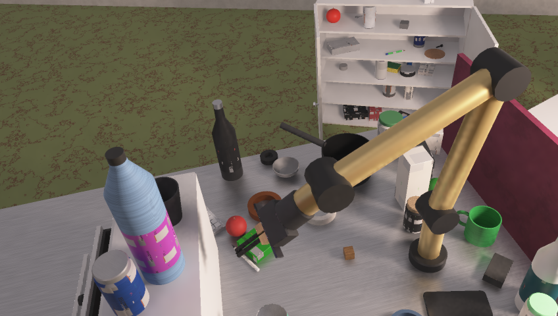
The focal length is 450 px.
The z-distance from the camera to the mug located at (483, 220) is one hundred thirty centimetres.
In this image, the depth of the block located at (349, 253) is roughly one hundred twenty-six centimetres.
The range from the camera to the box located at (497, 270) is one hundred seventeen centimetres.
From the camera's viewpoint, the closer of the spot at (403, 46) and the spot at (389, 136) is the spot at (389, 136).
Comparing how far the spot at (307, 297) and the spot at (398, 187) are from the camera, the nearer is the spot at (307, 297).
